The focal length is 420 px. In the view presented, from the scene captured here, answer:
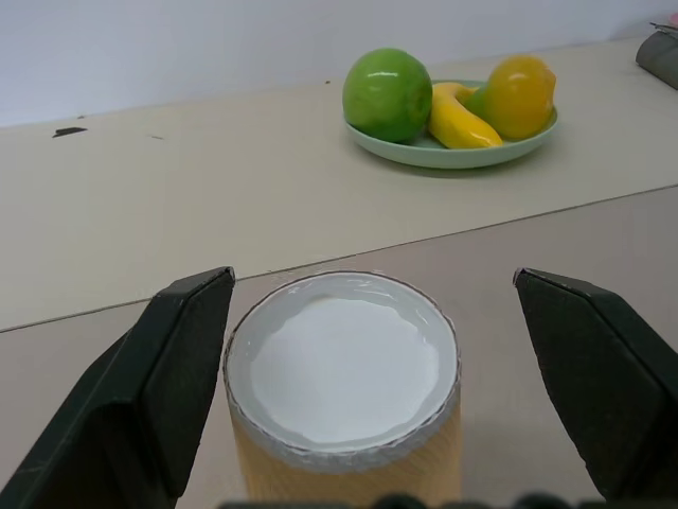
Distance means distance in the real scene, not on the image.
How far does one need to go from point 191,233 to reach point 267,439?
24.1cm

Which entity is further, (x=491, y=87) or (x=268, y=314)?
(x=491, y=87)

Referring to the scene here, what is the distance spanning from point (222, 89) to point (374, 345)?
1.825ft

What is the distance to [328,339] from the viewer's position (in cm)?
10.1

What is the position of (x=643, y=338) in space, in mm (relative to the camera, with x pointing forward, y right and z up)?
(66, 49, -13)

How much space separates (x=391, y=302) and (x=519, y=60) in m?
0.341

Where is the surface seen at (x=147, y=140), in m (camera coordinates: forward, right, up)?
(0.457, -0.210, 0.129)

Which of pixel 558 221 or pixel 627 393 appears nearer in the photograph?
pixel 627 393

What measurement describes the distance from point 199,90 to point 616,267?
530 mm

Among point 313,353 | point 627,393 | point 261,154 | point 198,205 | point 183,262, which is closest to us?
point 627,393

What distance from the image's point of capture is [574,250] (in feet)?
0.816

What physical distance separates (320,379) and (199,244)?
0.219 metres

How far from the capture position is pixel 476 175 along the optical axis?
1.097 feet

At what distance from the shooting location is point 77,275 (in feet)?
0.884

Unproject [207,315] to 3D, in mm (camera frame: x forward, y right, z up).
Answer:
(88, -28, -12)

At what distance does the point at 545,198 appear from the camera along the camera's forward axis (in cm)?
29.8

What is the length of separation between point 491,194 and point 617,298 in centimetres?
25.0

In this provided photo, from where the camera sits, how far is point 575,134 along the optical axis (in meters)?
0.384

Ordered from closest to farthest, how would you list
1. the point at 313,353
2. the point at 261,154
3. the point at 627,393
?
the point at 627,393 < the point at 313,353 < the point at 261,154

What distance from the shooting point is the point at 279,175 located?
36.1 centimetres

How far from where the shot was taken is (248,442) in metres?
0.087

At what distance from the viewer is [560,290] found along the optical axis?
3.20 inches
